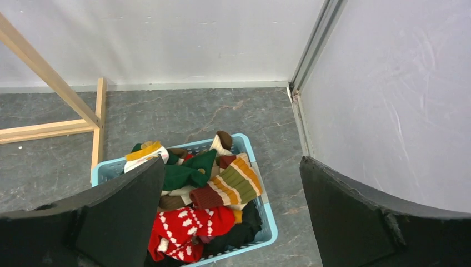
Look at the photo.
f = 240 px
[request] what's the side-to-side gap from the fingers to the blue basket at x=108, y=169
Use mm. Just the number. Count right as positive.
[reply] -236
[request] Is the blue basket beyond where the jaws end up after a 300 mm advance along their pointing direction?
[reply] no
